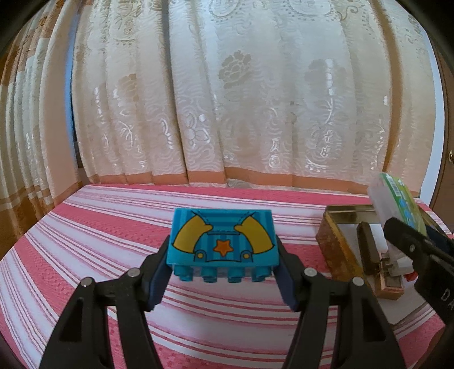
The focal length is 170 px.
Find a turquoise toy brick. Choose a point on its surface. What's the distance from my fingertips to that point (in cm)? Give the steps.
Where the fingertips would meet: pixel (221, 239), depth ≈ 13.1 cm
Turquoise toy brick: pixel (212, 243), depth ≈ 9.5 cm
Ahead = object depth − fingertip depth = 9.5 − 13.1 = -3.6 cm
Right of the fingertips ≈ -0.5 cm
Down from the fingertips ≈ -0.7 cm
Straight-line distance = √(ahead² + right² + down²) = √((-3.6)² + (-0.5)² + (-0.7)²) = 3.7 cm
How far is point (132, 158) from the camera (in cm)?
40.7
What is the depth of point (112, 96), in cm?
32.3
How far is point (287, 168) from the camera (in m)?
0.359
